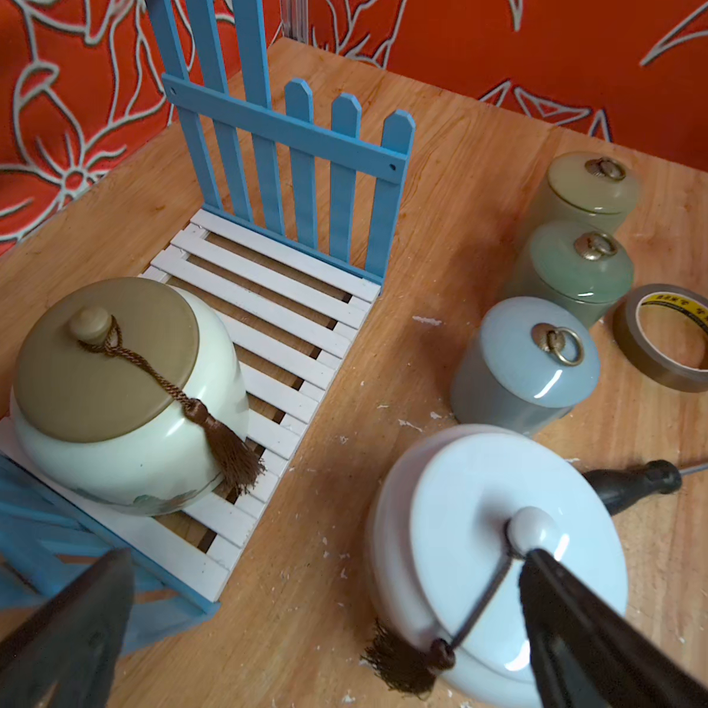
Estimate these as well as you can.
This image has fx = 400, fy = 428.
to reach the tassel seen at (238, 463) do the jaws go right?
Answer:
nope
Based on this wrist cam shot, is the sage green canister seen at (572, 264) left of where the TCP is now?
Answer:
nope
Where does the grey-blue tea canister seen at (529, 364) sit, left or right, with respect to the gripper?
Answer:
right
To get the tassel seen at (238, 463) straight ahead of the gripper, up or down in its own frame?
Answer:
down
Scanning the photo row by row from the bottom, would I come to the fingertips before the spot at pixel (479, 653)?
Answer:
nope
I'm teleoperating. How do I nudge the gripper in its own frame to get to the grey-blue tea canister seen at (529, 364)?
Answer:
right: 134 mm, down: 40 mm, forward: 160 mm
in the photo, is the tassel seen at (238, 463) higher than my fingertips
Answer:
yep
